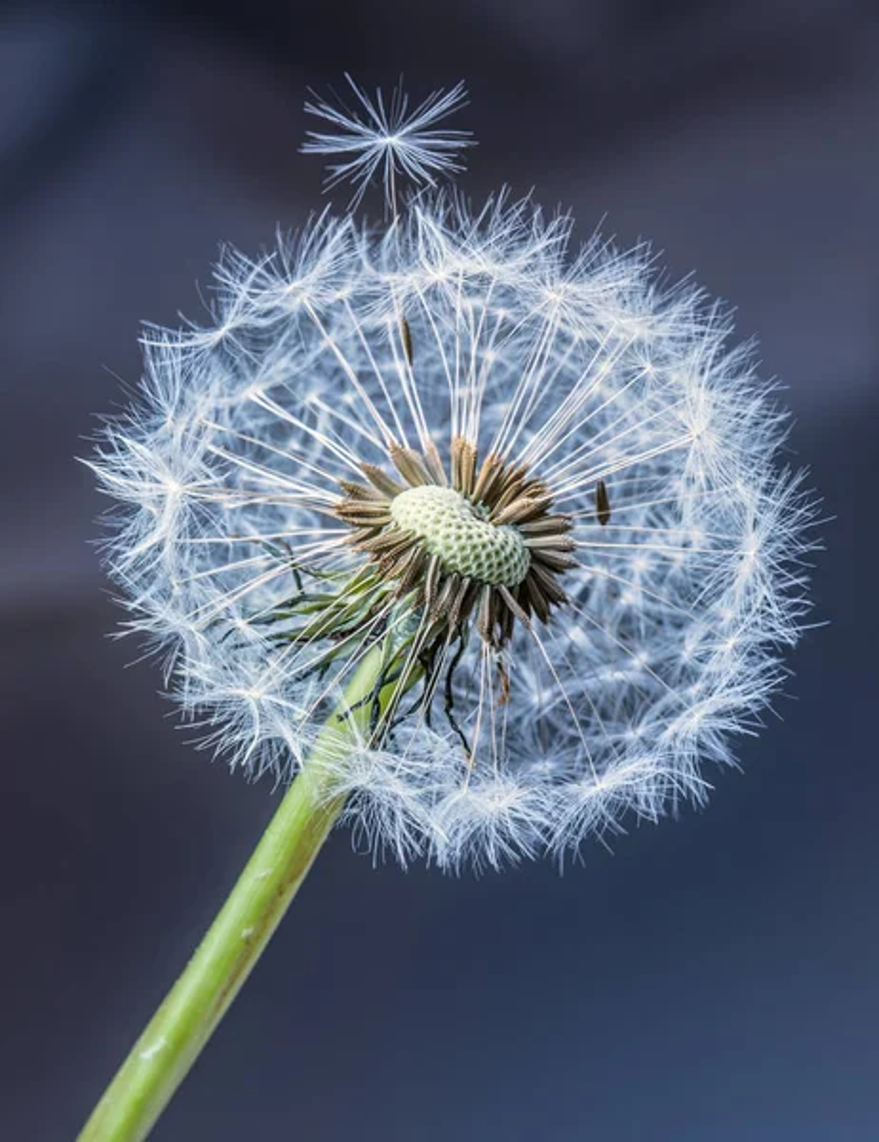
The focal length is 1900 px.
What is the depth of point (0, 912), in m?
0.137
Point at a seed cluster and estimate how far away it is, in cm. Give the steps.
Position in the image: (463, 537)
Edge pixels: (343, 480), (566, 596)
Apparent size = √((566 - 343)² + (596 - 480)²) = 251 px
Physical size ≈ 1.5 cm
Distance = focal length × physical size / apparent size = 1900 × 1.5 / 251 = 11.4 cm
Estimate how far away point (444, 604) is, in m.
0.112
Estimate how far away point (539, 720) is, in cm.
13.4
